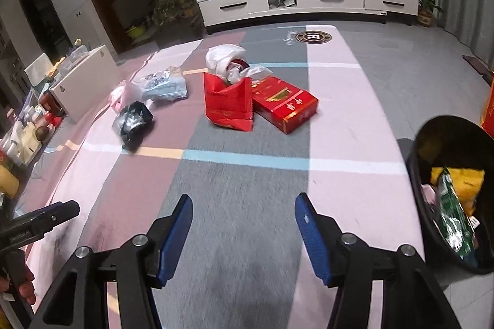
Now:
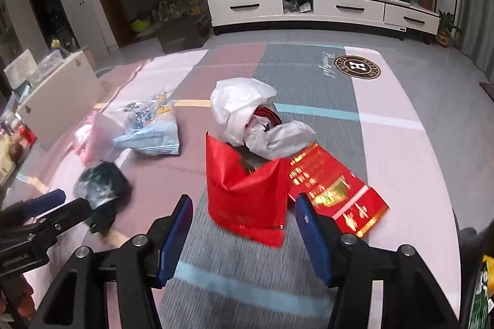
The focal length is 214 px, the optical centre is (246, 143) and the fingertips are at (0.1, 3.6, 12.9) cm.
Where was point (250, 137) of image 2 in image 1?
[230, 75]
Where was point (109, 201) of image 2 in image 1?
[140, 124]
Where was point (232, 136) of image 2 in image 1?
[219, 75]
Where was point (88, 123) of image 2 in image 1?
[121, 85]
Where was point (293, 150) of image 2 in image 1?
[256, 80]
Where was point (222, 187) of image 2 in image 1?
[213, 93]
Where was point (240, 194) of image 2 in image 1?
[223, 95]
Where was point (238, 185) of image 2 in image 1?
[222, 91]
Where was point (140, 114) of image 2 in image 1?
[157, 80]
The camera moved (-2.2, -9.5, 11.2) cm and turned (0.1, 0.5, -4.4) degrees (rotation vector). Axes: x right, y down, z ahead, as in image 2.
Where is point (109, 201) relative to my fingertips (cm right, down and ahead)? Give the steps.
Match in image 1: (140, 124)
Lens distortion: too large to triangulate
Estimated depth ≈ 17.1 cm
Right of the camera ≈ -13.4 cm
Down from the camera ≈ 5.6 cm
Offset = (right, down, depth) − fingertips = (-13.4, 5.6, 17.1) − (0.1, 3.6, 12.9) = (-13.5, 2.0, 4.2) cm
Between the fingers? no
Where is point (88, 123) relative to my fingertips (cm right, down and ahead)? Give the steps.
Match in image 1: (121, 85)
Lens distortion: too large to triangulate
Estimated depth ≈ 21.2 cm
Right of the camera ≈ -19.7 cm
Down from the camera ≈ -2.5 cm
Offset = (right, down, depth) − fingertips = (-19.7, -2.5, 21.2) − (0.1, 3.6, 12.9) = (-19.8, -6.1, 8.3) cm
Between the fingers? no
